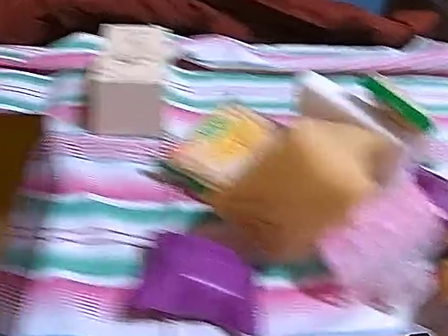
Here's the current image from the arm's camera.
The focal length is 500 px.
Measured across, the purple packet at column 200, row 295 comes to 2.2 in.
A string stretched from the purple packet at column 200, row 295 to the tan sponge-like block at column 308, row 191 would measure 3.0 in.
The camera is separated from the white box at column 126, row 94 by 13.7 in.
